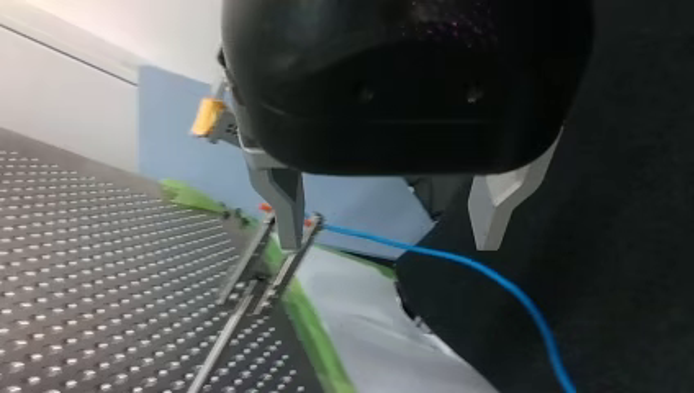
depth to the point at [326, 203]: 98.9cm
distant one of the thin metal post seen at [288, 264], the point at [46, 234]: the point at [46, 234]
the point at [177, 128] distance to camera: 94.9cm
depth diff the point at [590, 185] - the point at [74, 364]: 40.9cm
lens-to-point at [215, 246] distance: 59.4cm
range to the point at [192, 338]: 40.6cm
